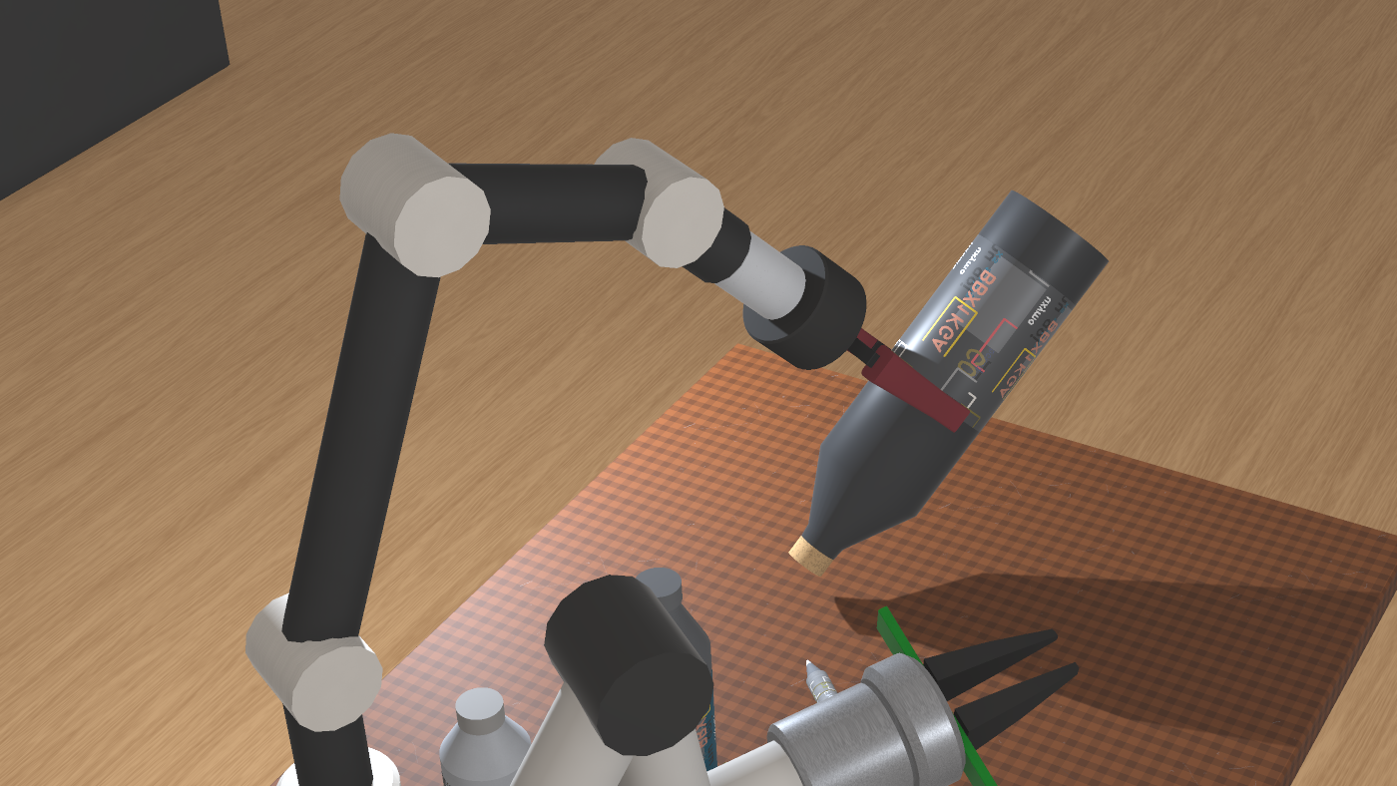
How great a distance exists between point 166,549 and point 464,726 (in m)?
1.610

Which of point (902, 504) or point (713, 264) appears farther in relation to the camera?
point (902, 504)

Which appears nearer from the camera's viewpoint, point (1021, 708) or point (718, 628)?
point (1021, 708)

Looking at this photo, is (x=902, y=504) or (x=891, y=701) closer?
(x=891, y=701)

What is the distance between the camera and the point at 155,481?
3023mm

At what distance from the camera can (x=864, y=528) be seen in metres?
1.617

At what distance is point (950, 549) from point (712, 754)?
32.1cm

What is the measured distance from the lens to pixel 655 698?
1088mm

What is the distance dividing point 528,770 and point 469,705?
26.8 cm

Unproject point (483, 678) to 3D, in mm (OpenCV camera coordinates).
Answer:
(-155, 206, 1597)

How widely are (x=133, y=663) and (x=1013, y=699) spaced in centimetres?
171.9

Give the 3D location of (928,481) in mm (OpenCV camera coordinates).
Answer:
(167, 64, 1607)

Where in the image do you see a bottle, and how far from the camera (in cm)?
[959,359], 158.4 cm

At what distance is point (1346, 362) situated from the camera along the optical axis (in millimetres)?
3132

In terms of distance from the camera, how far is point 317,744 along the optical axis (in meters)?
1.412

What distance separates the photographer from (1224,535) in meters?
1.696

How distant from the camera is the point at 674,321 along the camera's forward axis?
129.98 inches

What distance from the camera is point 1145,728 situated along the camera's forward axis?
4.997 feet
